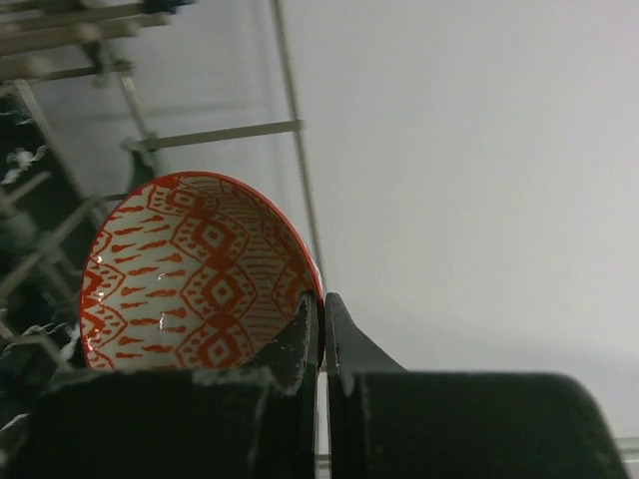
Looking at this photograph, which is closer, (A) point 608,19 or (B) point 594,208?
(A) point 608,19

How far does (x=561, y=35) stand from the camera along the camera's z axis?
19.9cm

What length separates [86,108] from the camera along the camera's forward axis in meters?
0.225

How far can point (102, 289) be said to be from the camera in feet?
0.582

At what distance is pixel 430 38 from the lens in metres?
0.200

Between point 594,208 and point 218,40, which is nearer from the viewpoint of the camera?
point 218,40

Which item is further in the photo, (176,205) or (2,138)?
(2,138)

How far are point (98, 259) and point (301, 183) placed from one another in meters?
0.132

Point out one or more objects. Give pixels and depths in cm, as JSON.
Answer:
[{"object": "red bowl", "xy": [190, 270], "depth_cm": 19.2}]

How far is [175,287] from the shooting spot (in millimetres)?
190

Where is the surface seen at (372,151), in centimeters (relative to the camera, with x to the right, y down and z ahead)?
(3.1, -5.8, 24.5)

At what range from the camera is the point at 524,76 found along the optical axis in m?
0.213

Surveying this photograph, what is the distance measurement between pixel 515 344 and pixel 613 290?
0.104 metres

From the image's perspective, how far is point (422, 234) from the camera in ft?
0.965

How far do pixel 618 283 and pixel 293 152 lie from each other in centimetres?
30.3

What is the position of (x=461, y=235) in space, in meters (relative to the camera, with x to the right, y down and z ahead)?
(0.104, -0.007, 0.295)

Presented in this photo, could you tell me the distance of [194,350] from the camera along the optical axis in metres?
0.186

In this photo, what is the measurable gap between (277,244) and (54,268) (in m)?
0.145
